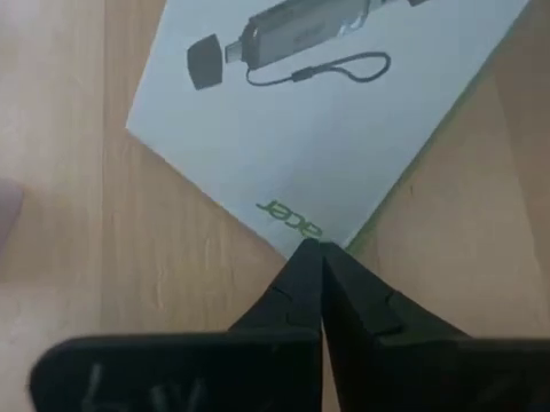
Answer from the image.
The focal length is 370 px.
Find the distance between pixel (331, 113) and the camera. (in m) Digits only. 0.101
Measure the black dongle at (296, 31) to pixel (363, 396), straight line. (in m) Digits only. 0.092
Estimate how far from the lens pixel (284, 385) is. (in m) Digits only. 0.036
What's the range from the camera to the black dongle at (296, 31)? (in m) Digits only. 0.103
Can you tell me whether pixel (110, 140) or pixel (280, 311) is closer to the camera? pixel (280, 311)
